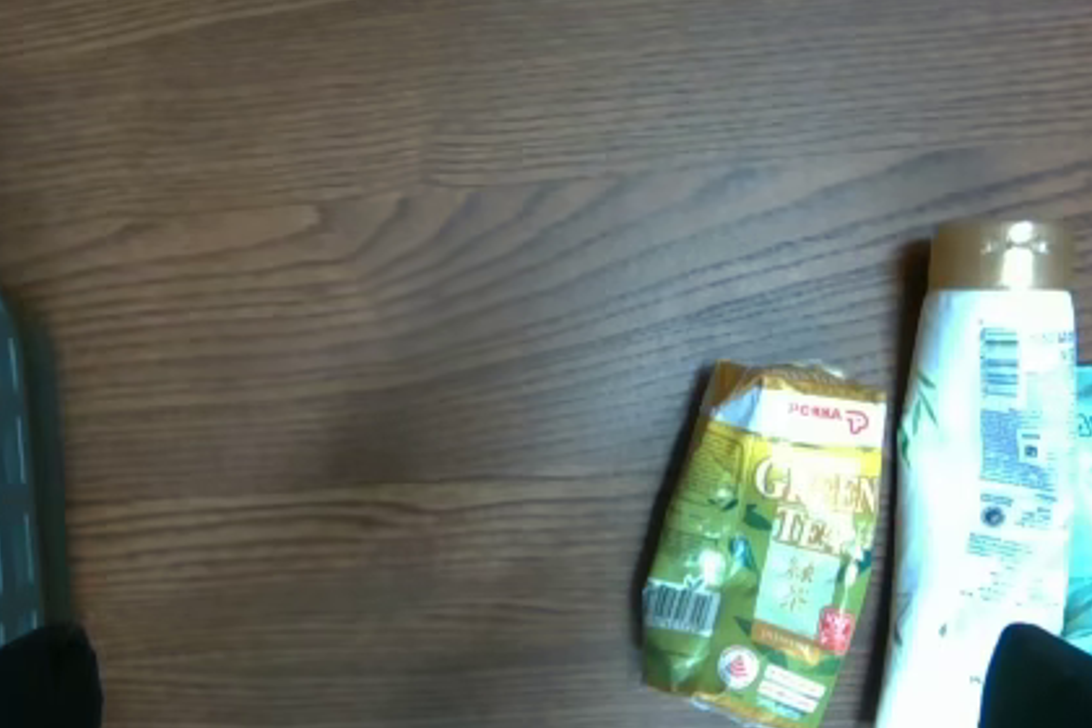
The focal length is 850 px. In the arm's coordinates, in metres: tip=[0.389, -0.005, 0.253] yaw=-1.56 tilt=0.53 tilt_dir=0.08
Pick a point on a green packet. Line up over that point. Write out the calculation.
Green packet: at (757, 586)
Spot straight below the gripper: (550, 501)
Offset right in the image ≈ 0.078 m
Offset up in the image ≈ -0.028 m
Image right, in the arm's axes = (cos(yaw), sin(yaw)) = (cos(-1.56), sin(-1.56)) = (0.011, -1.000)
Image up, in the arm's axes = (-sin(yaw), cos(yaw)) = (1.000, 0.011)
Move = offset right × image right + offset up × image up = 0.078 × (0.011, -1.000) + (-0.028) × (1.000, 0.011) = (-0.027, -0.078) m
Goal = tip + move = (0.389, -0.005) + (-0.027, -0.078) = (0.362, -0.083) m
Length of the move = √((-0.027)² + (-0.078)²) = 0.083 m
Lined up before moving (within 0.02 m)? 0.083 ≥ 0.02, so no
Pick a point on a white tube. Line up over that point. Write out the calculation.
White tube: at (986, 471)
Spot straight below the gripper: (550, 501)
Offset right in the image ≈ 0.160 m
Offset up in the image ≈ 0.015 m
Image right, in the arm's axes = (cos(yaw), sin(yaw)) = (cos(-1.56), sin(-1.56)) = (0.011, -1.000)
Image up, in the arm's axes = (-sin(yaw), cos(yaw)) = (1.000, 0.011)
Move = offset right × image right + offset up × image up = 0.160 × (0.011, -1.000) + 0.015 × (1.000, 0.011) = (0.017, -0.160) m
Goal = tip + move = (0.389, -0.005) + (0.017, -0.160) = (0.406, -0.165) m
Length of the move = √(0.017² + (-0.160)²) = 0.161 m
Lined up before moving (within 0.02 m)? 0.161 ≥ 0.02, so no
